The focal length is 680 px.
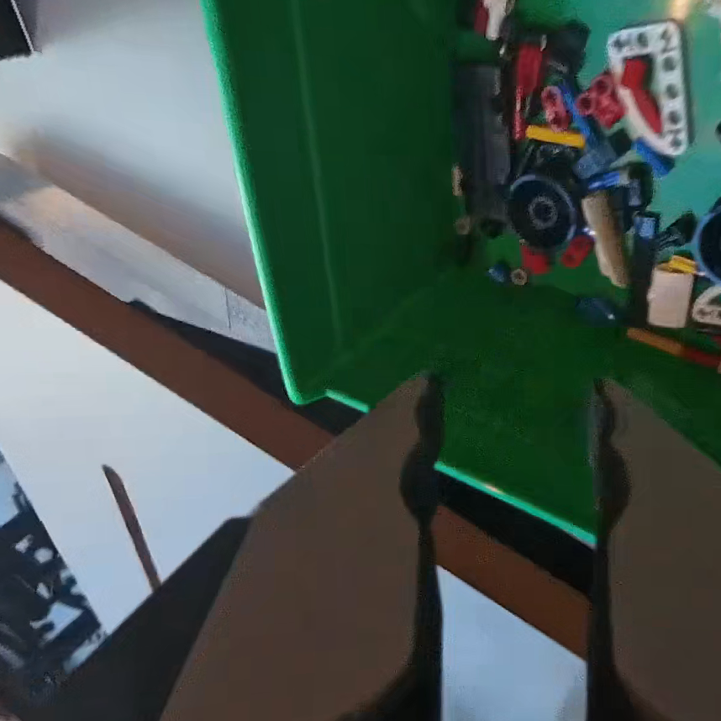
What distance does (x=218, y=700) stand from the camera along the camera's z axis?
7.1 centimetres

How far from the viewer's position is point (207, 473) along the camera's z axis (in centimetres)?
44.6

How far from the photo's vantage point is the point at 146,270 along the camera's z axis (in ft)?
1.620

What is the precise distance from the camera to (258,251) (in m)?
0.236

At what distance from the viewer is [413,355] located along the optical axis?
27.6cm

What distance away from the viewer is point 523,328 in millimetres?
278

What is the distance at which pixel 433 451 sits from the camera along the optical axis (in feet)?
0.348

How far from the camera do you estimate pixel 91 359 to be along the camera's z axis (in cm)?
44.5

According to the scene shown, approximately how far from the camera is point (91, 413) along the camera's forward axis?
50.2cm
